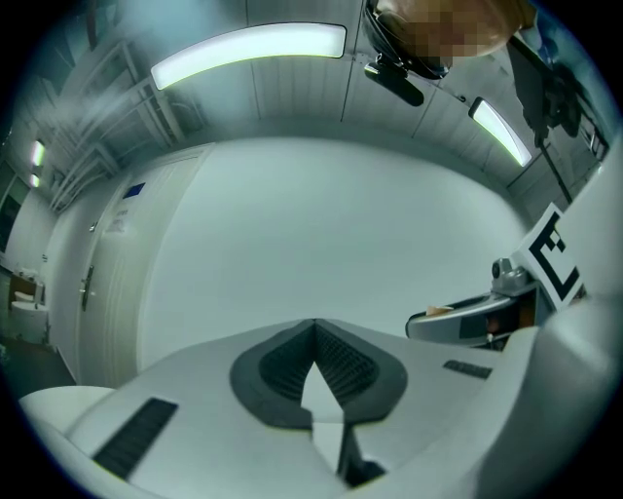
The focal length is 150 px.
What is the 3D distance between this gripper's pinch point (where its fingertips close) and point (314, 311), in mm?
293

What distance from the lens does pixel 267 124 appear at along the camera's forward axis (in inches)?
26.73

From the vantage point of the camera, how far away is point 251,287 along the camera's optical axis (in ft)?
1.281

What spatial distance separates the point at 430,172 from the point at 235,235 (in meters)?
1.016

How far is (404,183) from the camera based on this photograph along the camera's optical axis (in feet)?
1.896

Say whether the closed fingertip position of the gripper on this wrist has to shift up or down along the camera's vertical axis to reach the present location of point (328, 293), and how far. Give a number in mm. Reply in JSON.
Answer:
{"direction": "down", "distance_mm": 69}

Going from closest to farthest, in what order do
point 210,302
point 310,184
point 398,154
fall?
point 210,302
point 310,184
point 398,154

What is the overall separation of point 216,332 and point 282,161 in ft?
2.183

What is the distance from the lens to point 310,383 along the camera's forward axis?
1.007 feet

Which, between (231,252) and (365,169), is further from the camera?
(365,169)

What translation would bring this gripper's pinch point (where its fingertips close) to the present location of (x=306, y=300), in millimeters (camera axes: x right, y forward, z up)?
(-28, 279, -85)

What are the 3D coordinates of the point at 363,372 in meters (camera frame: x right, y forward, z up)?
(0.023, 0.055, -0.057)

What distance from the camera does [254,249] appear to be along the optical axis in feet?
1.405

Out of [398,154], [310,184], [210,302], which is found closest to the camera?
[210,302]

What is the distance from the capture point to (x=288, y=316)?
1.217 feet

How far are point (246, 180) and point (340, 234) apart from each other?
16.32 inches

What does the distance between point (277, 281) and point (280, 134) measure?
2.378 ft

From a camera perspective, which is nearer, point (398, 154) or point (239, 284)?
point (239, 284)

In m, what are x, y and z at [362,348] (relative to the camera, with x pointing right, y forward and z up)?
(0.024, 0.061, -0.047)

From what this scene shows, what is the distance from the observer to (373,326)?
14.69 inches

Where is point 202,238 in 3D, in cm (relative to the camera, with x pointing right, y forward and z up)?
(-37.0, 42.6, 3.9)

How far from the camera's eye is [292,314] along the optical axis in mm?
374

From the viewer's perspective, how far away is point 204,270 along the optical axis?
0.393 m

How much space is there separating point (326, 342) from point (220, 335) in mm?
407

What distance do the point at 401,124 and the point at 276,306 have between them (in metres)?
1.290

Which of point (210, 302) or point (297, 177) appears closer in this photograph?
point (210, 302)

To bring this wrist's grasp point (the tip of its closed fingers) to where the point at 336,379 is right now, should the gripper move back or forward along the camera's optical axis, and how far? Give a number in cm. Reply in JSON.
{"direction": "back", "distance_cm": 3.6}
